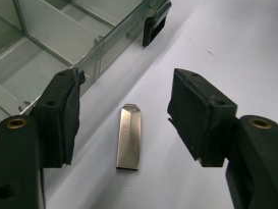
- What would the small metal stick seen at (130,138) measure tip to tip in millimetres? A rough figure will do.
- ~37 mm
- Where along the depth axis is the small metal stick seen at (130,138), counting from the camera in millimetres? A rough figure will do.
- ~124 mm
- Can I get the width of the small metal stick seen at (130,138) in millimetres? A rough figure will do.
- ~12 mm
